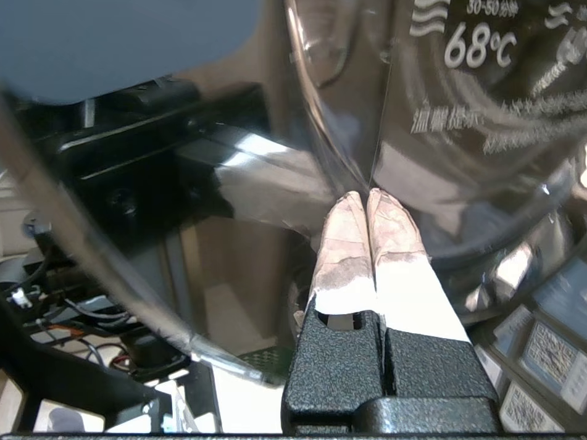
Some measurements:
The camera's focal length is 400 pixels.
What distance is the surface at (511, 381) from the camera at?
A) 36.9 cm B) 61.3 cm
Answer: B
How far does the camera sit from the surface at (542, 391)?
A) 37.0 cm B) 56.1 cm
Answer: B
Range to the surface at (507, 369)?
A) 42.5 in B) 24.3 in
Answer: B
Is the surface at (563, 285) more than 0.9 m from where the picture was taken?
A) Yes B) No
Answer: B
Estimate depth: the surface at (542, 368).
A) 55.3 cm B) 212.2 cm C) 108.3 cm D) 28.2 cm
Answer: A
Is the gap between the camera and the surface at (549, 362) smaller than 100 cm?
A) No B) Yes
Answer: B
